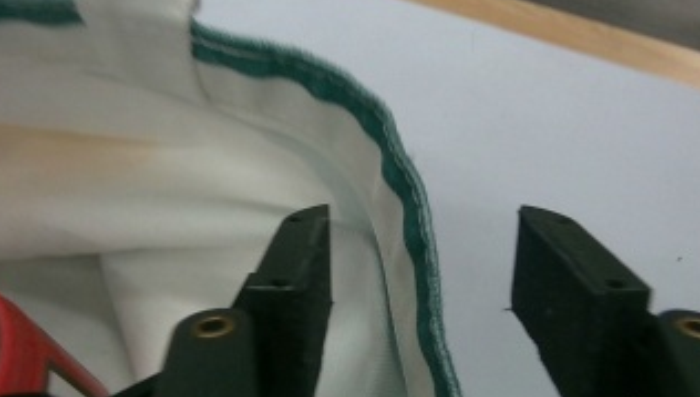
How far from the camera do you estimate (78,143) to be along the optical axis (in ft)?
0.633

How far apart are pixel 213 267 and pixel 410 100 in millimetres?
159

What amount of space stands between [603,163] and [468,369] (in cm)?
15.3

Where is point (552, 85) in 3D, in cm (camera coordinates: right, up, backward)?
(13.3, 7.4, -31.0)

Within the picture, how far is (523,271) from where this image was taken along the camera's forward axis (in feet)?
0.307

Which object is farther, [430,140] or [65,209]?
[430,140]

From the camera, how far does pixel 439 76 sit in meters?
0.312

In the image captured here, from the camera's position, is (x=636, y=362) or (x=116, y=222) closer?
(x=636, y=362)

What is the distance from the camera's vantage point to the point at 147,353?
178 mm

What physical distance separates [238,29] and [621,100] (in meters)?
0.260

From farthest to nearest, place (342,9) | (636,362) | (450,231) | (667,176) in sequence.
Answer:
(342,9) → (667,176) → (450,231) → (636,362)

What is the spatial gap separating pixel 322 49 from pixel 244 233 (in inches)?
6.82

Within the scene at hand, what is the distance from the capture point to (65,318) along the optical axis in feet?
0.643

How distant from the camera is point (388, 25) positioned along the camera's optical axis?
0.348m

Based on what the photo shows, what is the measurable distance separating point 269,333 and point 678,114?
1.066ft

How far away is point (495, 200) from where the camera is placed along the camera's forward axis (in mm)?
245

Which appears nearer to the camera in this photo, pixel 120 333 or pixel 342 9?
pixel 120 333

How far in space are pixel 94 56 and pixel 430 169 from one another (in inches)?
6.87

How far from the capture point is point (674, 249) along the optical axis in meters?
0.227

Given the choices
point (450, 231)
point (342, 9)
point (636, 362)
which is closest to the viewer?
point (636, 362)

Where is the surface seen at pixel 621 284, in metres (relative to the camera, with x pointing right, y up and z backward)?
(0.041, -0.013, -0.069)

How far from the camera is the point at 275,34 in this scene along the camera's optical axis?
0.335 m

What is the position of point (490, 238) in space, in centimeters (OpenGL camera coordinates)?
(6.8, -1.9, -22.9)
